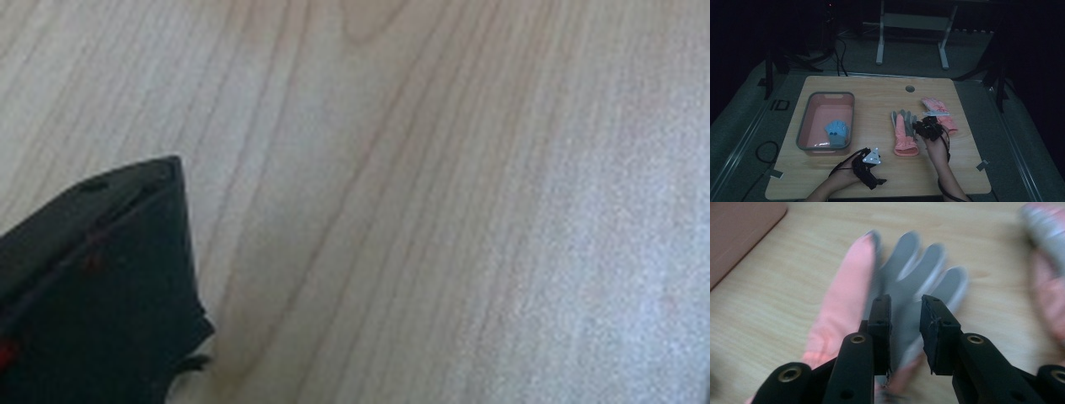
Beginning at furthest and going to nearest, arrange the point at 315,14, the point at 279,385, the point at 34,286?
the point at 315,14
the point at 279,385
the point at 34,286

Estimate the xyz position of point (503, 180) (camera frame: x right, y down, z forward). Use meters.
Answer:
(0.024, -0.003, 0.111)

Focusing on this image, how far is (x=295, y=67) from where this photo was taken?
122mm

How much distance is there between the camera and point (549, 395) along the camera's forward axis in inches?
3.84

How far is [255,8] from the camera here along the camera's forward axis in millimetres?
127

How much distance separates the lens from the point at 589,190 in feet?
0.359

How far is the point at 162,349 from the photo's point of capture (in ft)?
0.278

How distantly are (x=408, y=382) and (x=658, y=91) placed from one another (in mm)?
65

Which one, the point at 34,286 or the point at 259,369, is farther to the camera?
the point at 259,369

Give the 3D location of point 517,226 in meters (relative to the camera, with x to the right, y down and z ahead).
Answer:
(0.025, 0.004, 0.108)

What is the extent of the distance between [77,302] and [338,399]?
40 millimetres

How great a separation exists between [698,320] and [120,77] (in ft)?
0.323

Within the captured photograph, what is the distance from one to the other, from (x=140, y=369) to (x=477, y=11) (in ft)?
0.264

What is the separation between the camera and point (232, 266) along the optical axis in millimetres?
108

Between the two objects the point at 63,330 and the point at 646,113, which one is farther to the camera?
the point at 646,113

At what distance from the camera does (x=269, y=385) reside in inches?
3.97

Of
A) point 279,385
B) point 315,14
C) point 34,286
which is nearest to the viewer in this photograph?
point 34,286

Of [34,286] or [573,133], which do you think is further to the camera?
[573,133]

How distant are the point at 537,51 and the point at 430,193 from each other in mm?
33

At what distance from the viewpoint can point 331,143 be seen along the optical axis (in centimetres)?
11.5

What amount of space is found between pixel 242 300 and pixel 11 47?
2.36 inches

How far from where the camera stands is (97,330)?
0.074 m

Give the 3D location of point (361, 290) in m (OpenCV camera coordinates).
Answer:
(0.001, 0.013, 0.105)
